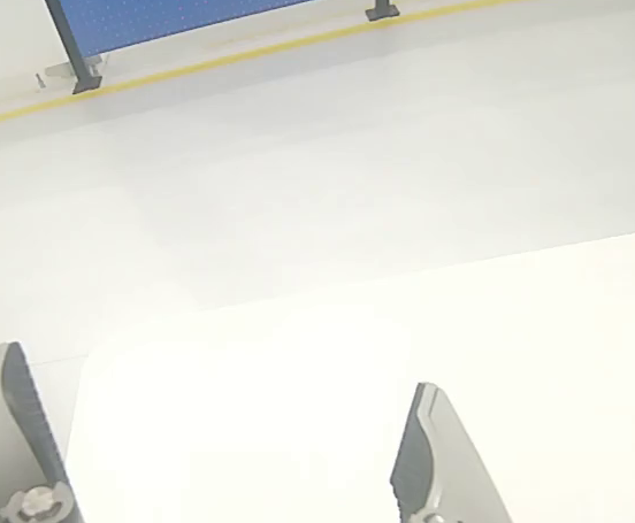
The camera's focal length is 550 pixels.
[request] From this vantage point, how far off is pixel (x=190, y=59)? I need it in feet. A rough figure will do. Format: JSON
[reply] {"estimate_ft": 10}
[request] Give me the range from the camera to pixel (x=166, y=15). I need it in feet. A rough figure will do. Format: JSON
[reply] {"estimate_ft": 10}
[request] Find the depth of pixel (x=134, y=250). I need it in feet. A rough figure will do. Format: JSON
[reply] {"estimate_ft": 6}
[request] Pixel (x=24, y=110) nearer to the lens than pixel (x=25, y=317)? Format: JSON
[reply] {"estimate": false}
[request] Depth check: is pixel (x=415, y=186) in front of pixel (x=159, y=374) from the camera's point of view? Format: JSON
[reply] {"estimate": false}
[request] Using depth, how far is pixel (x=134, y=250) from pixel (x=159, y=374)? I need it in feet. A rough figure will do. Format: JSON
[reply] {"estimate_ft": 5}
